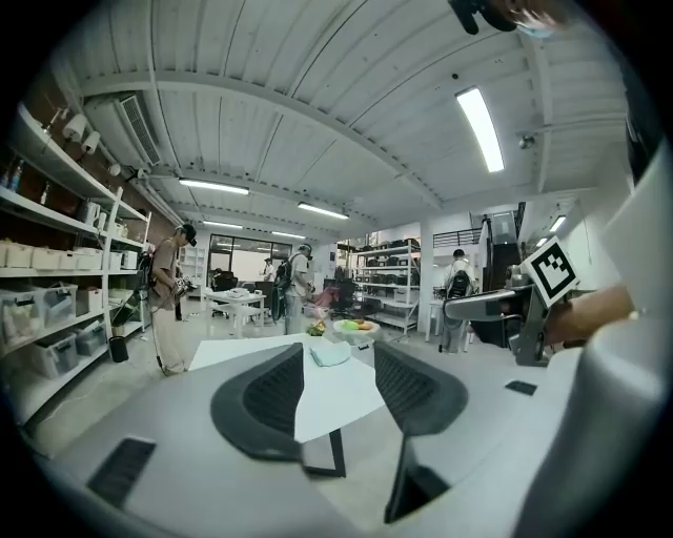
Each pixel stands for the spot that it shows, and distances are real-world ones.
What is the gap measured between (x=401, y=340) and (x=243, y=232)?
18.036 ft

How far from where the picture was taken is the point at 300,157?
2084mm

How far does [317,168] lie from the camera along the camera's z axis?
7.762ft

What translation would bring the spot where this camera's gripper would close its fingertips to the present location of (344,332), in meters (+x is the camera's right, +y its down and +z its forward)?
(0.109, 0.998, 2.366)

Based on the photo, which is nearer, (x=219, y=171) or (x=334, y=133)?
(x=334, y=133)

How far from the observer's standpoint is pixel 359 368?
2.048 ft

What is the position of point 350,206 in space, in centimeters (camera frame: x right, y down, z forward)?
(33.1, -152.1, 373.7)

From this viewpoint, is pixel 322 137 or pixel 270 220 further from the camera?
pixel 270 220

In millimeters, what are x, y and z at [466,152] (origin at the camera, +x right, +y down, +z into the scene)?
(1790, -1605, 1537)

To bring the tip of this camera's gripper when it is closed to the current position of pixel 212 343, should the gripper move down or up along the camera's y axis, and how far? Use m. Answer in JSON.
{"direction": "down", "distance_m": 0.349}

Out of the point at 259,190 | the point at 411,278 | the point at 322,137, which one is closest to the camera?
the point at 322,137

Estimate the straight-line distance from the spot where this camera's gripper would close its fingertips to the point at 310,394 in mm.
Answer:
507

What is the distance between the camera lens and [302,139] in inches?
68.36

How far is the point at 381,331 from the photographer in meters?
2.832

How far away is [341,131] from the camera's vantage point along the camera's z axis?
142.7 centimetres

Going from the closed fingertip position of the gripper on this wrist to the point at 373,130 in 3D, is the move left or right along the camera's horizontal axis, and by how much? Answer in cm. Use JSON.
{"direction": "right", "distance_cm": 43.4}

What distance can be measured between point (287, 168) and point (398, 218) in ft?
9.641

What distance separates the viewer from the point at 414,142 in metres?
1.611

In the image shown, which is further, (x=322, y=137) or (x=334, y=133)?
(x=322, y=137)

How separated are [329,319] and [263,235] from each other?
366.7cm

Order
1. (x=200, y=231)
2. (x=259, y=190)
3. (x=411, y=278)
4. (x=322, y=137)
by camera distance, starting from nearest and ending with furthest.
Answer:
(x=322, y=137) → (x=259, y=190) → (x=411, y=278) → (x=200, y=231)

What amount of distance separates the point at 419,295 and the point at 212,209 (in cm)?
589.5

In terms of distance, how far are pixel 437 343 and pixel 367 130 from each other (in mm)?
3511

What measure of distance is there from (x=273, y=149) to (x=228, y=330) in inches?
128.48

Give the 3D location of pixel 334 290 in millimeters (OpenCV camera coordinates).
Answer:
(-63, 623, 4376)

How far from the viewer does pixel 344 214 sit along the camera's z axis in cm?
344.1

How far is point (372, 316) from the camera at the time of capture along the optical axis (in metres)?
3.737
